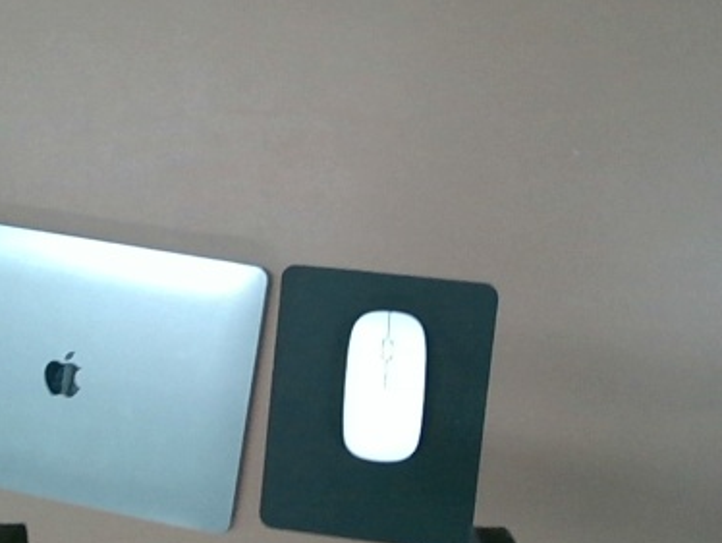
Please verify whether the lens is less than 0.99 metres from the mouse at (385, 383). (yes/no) yes
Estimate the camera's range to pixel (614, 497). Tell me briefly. Measured from the camera, pixel (614, 497) is 0.575 metres away.
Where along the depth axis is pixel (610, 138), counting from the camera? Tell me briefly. Pixel (610, 138) sits 0.568 metres from the camera.
